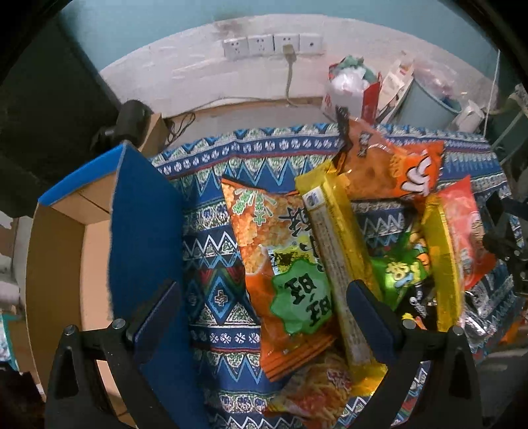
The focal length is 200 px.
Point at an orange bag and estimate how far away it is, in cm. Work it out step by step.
Position in the image: (286, 282)
Endpoints: (245, 280), (321, 264)
Size in the image = √((321 - 245)² + (280 - 264)²) = 78 px
Physical size ≈ 5.8 cm
Depth = focal length · physical size / size in the image = 200 · 5.8 / 78 = 14.9 cm
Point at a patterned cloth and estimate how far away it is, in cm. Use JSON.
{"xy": [266, 158], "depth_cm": 22.9}
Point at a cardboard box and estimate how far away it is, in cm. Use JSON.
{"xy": [105, 240], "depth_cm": 23.6}
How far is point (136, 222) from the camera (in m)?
0.136
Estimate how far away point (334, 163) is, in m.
0.184
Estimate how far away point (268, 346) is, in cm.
13.0
